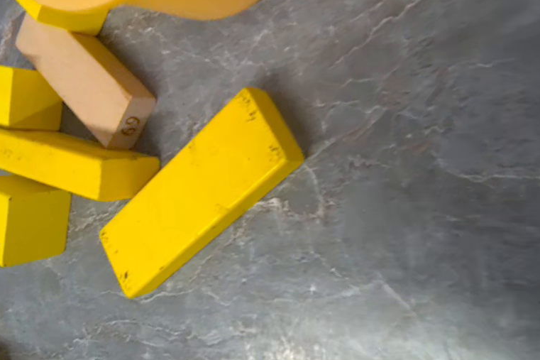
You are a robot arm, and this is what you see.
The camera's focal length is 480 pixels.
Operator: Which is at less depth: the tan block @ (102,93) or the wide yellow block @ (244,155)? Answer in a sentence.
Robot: Out of the tan block @ (102,93) and the wide yellow block @ (244,155), closest to the camera is the wide yellow block.
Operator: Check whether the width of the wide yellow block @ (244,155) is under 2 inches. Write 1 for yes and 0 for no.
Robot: 1
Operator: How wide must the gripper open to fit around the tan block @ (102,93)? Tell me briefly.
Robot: The width of the tan block @ (102,93) is 1.1 inches.
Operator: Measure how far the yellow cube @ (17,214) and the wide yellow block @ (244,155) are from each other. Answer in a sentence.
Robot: The wide yellow block @ (244,155) lies at a distance from the yellow cube @ (17,214) of about 4.4 inches.
